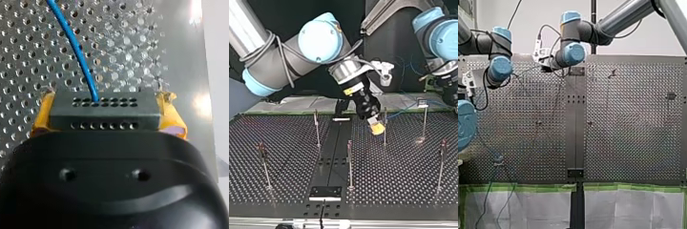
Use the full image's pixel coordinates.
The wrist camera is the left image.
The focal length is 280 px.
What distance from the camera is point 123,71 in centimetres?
35.8

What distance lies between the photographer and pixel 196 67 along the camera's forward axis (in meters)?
0.36

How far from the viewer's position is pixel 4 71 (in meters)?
0.36

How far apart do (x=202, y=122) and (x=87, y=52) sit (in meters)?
0.17

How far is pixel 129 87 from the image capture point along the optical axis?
36.0 cm

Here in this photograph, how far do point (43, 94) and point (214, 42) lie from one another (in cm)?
22.1

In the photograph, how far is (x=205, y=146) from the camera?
1.203 ft

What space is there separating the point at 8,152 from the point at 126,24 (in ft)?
0.73

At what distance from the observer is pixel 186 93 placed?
0.36m

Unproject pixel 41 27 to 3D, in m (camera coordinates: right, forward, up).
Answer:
(-0.091, 0.352, 0.107)

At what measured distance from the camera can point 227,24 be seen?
357 mm

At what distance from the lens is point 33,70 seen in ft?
1.18

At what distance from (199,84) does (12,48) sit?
23.7cm

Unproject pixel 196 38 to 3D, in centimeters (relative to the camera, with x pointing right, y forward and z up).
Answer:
(9.8, 35.5, 9.2)
